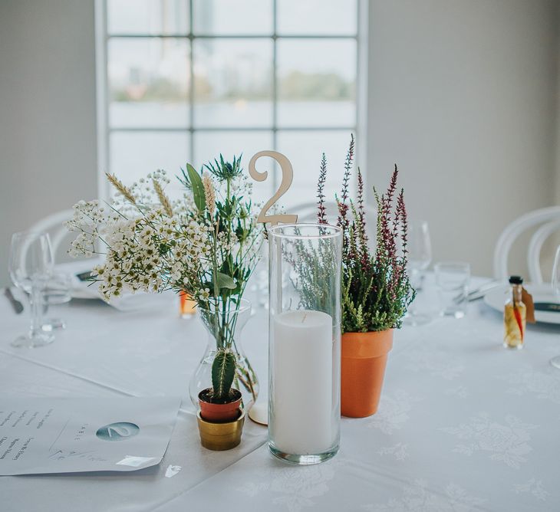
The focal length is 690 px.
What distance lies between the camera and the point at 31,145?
3.16 meters

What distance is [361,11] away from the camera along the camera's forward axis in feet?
10.5

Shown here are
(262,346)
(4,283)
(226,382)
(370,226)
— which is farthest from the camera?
(4,283)

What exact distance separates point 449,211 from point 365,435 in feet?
7.63

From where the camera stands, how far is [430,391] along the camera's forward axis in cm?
116

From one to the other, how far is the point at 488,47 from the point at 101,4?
1.78m

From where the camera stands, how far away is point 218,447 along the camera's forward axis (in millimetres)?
933

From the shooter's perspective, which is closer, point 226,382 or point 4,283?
point 226,382

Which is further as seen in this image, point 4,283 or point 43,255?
point 4,283

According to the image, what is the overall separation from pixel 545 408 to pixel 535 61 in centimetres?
235

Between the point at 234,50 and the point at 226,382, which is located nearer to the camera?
the point at 226,382

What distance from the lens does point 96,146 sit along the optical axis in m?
3.16

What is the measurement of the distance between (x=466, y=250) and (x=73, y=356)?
2.26 metres

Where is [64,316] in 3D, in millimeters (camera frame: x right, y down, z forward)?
(-504, 141, 1604)

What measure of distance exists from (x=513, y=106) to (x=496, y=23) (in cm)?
37

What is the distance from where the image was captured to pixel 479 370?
4.15ft

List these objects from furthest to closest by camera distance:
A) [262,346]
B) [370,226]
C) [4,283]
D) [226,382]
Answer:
[4,283], [370,226], [262,346], [226,382]

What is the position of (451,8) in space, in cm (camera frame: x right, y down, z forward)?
(76, -110, 304)

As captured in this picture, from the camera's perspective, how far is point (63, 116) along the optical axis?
3.15 m

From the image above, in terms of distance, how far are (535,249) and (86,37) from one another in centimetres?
215

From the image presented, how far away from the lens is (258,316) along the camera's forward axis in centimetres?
164

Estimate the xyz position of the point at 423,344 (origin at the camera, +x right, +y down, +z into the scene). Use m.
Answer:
(0.30, 0.18, 1.42)

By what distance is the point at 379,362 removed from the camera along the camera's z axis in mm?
1038
